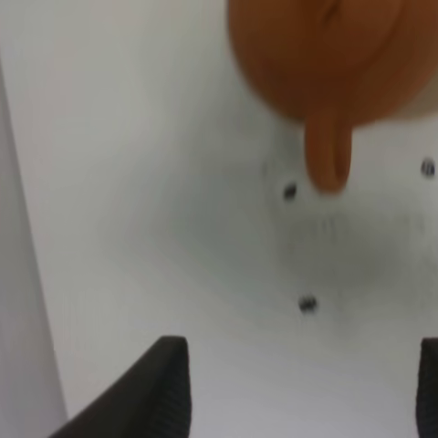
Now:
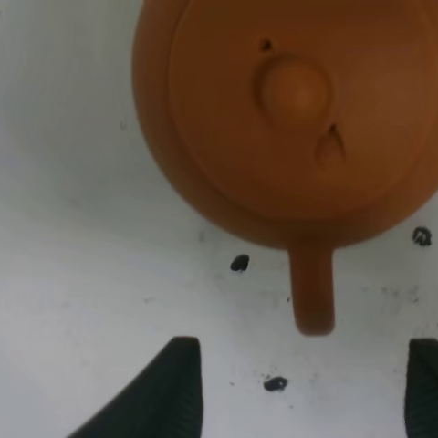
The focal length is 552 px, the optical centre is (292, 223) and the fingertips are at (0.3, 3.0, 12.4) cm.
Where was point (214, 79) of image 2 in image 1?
out of view
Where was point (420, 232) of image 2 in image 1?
[427, 163]
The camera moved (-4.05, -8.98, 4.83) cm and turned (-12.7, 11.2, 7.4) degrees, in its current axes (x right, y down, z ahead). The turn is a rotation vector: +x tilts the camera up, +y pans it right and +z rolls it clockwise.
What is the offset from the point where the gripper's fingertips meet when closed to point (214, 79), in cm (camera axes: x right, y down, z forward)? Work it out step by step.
Match in image 1: out of view, so can't triangulate
Depth by eye ≈ 12.0 cm
Right of the camera = (x − centre x) × depth ÷ focal length = (214 − 292) × 12.0 ÷ 552 = -1.7 cm
Down from the camera = (y − centre y) × depth ÷ focal length = (79 − 223) × 12.0 ÷ 552 = -3.1 cm
Offset = (right, down, depth) − fingertips = (-1.7, -3.1, 12.0) − (0.3, 3.0, 12.4) = (-2.0, -6.1, -0.4) cm
Between the fingers? no
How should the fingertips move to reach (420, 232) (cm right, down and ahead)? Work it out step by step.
Match in image 1: (427, 163)
Lens distortion: small
Corrected for the turn = (427, 163) rotated by (12.7, -11.2, -7.4) degrees = (303, 27)
Shift in y = 27 − 232 = -205 px
Pixels from centre = 27 − 223 = -196 px
Depth = (focal length × move down − pixels from centre × move ahead) ÷ shift = (552 × (-8.98) − (-196) × 4.83) ÷ (-205) = (-4956.96 − (-946.68)) ÷ (-205) = -4010.28 ÷ (-205) = 19.6 cm
Right of the camera = (x − centre x) × depth ÷ focal length = (420 − 292) × 19.6 ÷ 552 = 4.5 cm
Down from the camera = (y − centre y) × depth ÷ focal length = (232 − 223) × 19.6 ÷ 552 = 0.3 cm
Offset = (right, down, depth) − fingertips = (4.5, 0.3, 19.6) − (0.3, 3.0, 12.4) = (4.2, -2.7, 7.2) cm
Between the fingers? no
